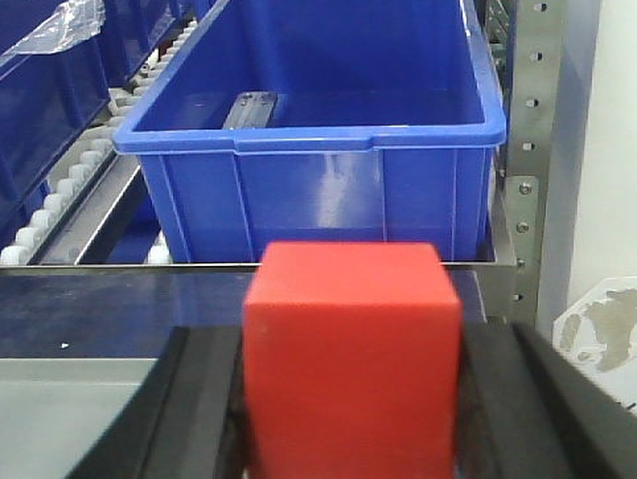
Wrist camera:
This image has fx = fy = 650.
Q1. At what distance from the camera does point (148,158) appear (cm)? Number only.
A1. 59.5

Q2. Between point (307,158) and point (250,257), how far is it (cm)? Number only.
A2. 13.7

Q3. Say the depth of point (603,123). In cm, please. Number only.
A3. 77.8

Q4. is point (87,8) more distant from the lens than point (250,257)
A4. yep

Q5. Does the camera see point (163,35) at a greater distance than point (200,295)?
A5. yep

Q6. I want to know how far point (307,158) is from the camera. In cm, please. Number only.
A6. 58.2

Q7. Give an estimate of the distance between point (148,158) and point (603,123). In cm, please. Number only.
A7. 53.6

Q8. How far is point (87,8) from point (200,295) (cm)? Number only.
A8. 40.9

